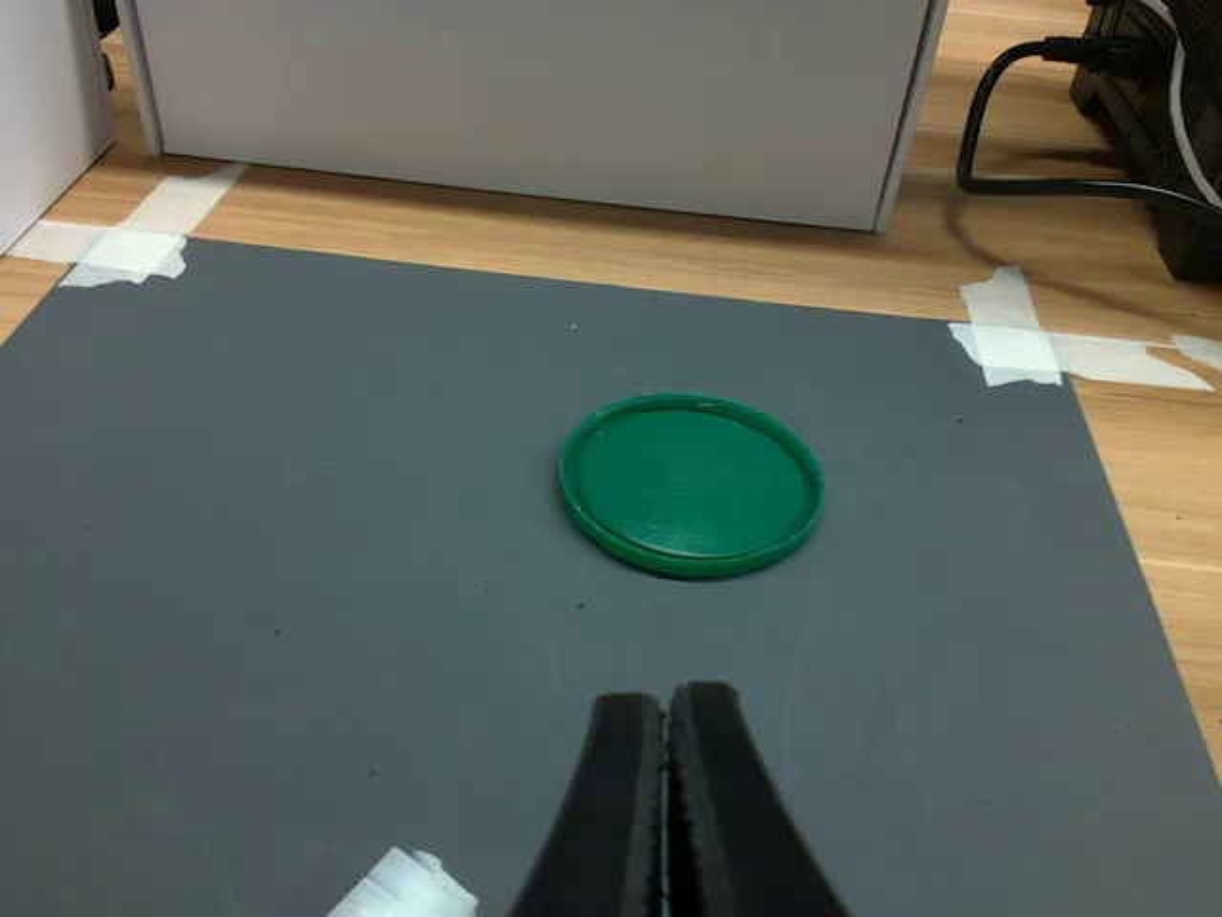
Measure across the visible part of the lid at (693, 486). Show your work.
True size ≈ 8.8 cm
Opposite edges: (560, 486), (823, 486)
Apparent size = 823 - 560 = 263 px
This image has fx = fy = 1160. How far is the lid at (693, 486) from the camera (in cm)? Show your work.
Depth = focal length · true size / apparent size = 1160 · 8.8 / 263 = 38.8 cm
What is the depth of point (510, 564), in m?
0.357
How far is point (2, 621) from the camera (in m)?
0.328
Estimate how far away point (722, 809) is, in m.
0.141
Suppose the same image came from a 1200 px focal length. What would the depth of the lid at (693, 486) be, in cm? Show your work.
Depth = focal length · true size / apparent size = 1200 · 8.8 / 263 = 40.2 cm
